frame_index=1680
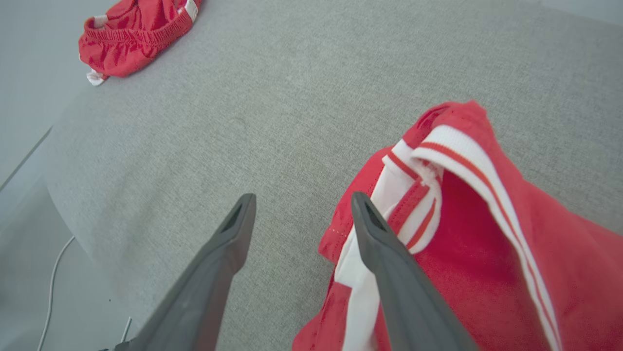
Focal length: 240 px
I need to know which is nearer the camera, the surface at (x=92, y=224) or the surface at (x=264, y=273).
the surface at (x=264, y=273)
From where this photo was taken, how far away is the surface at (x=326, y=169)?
187 mm
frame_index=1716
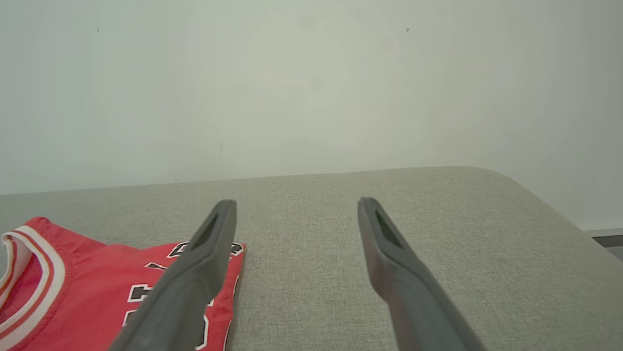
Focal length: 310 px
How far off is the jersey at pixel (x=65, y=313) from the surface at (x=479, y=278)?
332 mm
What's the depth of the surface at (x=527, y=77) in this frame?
599 mm
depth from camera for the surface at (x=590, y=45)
575 mm
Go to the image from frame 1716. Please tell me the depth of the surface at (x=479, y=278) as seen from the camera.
266 mm
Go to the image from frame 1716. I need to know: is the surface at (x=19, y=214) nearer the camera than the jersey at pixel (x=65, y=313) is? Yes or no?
no
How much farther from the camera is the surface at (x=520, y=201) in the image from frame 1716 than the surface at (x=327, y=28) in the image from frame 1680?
154 mm
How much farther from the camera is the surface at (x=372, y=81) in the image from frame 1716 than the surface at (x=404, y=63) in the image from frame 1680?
398 mm
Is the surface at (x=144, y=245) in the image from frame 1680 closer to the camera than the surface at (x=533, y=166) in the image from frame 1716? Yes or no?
yes
